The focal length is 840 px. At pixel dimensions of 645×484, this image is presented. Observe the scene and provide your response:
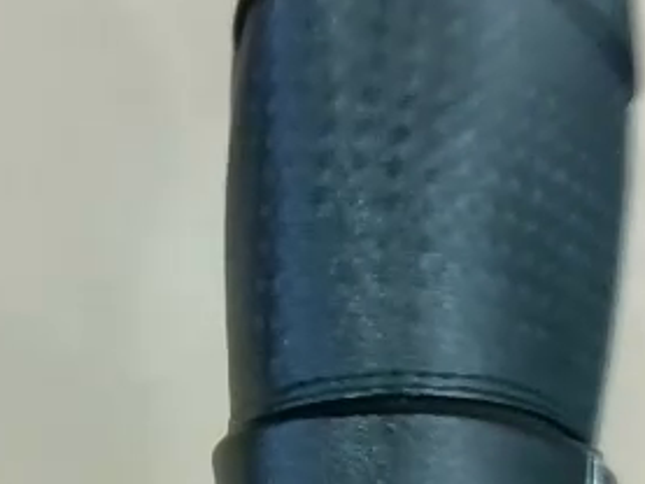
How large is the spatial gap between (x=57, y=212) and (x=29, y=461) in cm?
10.8

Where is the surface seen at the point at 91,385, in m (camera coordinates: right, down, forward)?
(-0.095, 0.059, 0.337)

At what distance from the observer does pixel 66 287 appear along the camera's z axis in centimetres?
33.5

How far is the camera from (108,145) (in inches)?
13.08

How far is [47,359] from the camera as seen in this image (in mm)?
337

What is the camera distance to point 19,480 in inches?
13.38

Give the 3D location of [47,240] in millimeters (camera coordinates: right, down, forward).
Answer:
(-112, -2, 334)

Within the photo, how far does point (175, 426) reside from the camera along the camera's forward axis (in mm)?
338

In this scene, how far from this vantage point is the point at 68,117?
33.2 centimetres

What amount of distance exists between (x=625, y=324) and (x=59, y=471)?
24.6 centimetres

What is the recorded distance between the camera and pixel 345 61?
4.84 inches

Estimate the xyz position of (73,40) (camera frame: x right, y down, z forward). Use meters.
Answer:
(-0.100, -0.084, 0.330)

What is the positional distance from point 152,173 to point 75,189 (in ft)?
0.107

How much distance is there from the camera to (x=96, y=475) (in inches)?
13.36

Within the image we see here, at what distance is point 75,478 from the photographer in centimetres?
34.0

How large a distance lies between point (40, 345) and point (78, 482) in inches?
2.41
